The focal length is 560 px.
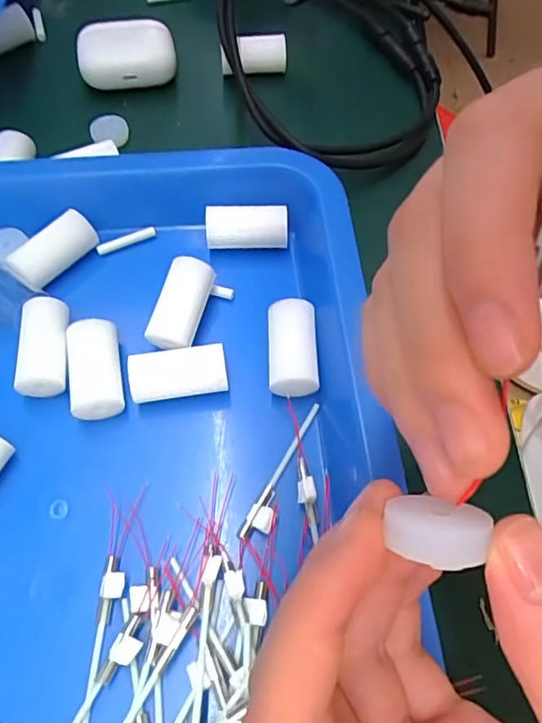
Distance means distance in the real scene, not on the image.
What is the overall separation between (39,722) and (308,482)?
122mm

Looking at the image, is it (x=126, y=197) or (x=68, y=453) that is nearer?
(x=68, y=453)

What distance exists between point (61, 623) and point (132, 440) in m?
0.072

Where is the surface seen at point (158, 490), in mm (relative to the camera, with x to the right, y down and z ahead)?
(-45, 51, 223)

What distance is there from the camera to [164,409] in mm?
237

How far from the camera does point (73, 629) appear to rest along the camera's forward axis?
0.202m

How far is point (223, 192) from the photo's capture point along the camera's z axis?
279 mm

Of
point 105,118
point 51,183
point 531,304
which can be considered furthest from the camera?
point 105,118

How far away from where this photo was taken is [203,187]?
0.278 m

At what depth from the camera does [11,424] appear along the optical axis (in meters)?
0.236

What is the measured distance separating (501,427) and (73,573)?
0.175 m

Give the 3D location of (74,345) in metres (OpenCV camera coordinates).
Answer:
(-0.084, -0.007, 0.238)

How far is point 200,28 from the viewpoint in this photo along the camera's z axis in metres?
0.378

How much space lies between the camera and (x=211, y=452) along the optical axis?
0.762 feet

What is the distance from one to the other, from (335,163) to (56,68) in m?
0.210

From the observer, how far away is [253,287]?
0.897 ft

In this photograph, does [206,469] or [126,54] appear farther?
[126,54]

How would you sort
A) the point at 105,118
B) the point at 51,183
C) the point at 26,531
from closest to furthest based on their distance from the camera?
the point at 26,531 → the point at 51,183 → the point at 105,118

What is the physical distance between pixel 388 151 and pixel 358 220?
40mm

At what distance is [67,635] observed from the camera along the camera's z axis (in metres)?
0.201

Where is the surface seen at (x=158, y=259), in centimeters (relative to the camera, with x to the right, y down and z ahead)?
(-5.8, -5.2, 28.8)

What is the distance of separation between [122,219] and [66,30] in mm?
195
